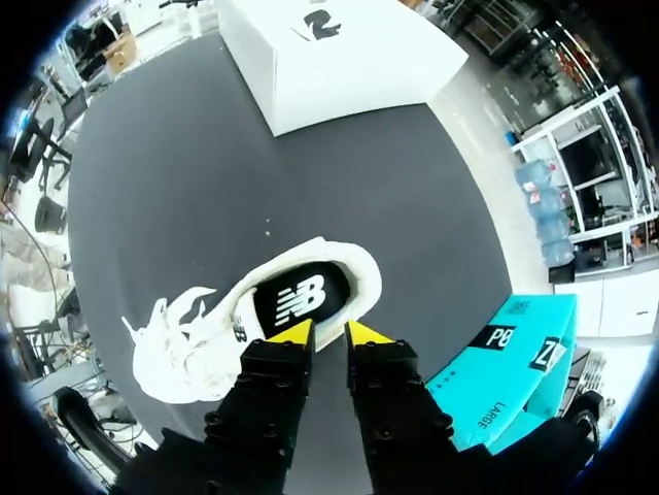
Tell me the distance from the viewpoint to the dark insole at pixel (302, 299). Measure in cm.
19.8 cm
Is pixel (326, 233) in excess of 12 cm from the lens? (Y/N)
Y
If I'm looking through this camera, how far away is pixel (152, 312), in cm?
18.9 cm
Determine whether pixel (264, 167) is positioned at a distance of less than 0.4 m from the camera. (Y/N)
Y
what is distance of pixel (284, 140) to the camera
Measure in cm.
25.7 cm
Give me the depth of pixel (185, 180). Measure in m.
0.222 m
